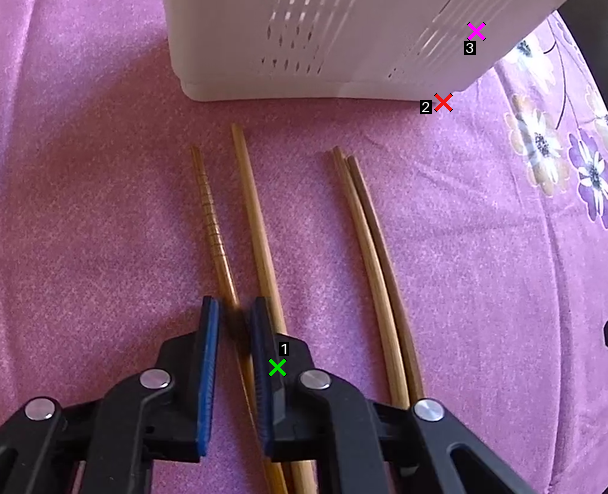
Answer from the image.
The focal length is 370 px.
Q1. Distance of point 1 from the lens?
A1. About 0.087m

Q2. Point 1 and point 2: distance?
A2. About 0.156m

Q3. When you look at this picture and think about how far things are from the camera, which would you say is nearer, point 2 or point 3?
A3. Point 3

